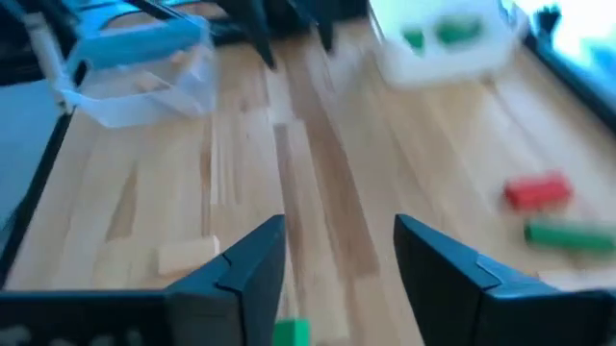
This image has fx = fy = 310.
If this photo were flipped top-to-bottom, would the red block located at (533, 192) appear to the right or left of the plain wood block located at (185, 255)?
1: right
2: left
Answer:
1
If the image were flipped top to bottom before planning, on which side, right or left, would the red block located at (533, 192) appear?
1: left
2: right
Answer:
2
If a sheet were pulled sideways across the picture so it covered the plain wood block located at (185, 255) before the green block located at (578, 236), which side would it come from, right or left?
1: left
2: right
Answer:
1
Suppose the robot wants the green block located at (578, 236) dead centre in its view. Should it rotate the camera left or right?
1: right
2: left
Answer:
1
